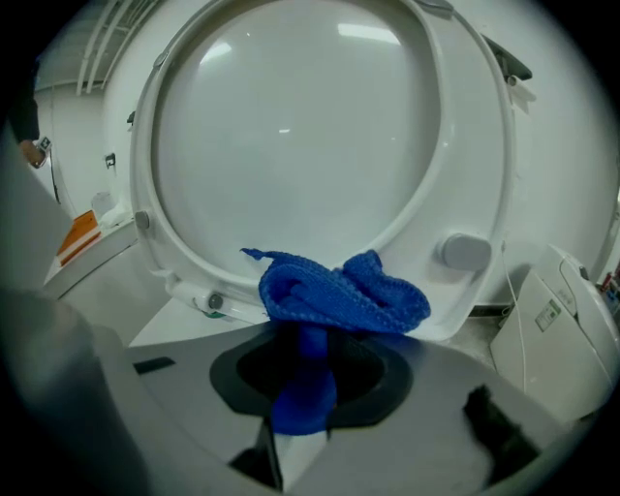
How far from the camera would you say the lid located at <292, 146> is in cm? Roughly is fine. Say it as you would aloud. eight centimetres
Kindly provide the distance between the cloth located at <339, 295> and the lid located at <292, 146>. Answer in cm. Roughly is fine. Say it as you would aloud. nine centimetres
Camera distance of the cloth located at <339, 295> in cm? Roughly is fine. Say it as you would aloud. eight centimetres
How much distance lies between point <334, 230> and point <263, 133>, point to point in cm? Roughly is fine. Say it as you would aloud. eight centimetres
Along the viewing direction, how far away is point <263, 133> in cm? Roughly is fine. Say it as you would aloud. eight centimetres
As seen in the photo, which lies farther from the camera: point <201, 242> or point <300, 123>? point <201, 242>
